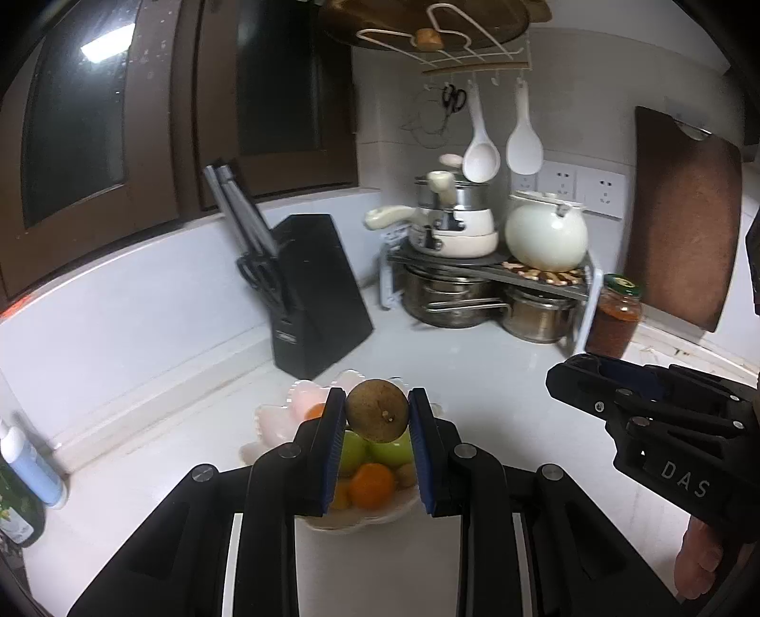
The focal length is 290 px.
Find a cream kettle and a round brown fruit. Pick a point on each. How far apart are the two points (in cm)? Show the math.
Cream kettle: pixel (546, 233), depth ≈ 39.7 cm
Round brown fruit: pixel (377, 416), depth ≈ 10.6 cm
Offset in the image plane ≈ 32.5 cm
Depth offset = 39.7 − 10.6 = 29.1 cm
Straight-line distance = √(offset in the image plane² + depth offset²) = √(32.5² + 29.1²) = 43.6 cm
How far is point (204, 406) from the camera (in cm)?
37.4
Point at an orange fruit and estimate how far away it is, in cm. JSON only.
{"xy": [372, 485], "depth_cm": 22.8}
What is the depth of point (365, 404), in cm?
10.8
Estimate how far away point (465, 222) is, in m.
0.464
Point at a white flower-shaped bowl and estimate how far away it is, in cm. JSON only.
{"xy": [275, 422], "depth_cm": 29.2}
